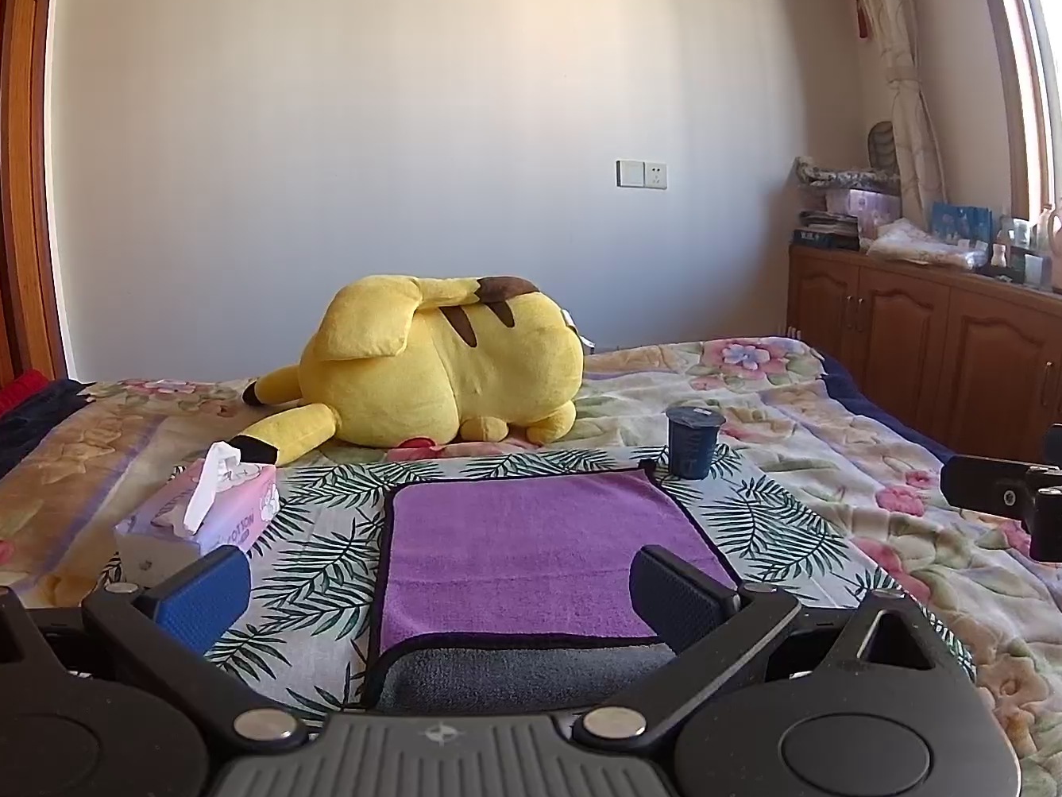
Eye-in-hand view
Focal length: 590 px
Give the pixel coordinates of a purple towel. (534,555)
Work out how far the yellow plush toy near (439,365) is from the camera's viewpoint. 74.5 centimeters
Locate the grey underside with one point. (519,682)
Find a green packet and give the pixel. Not visible
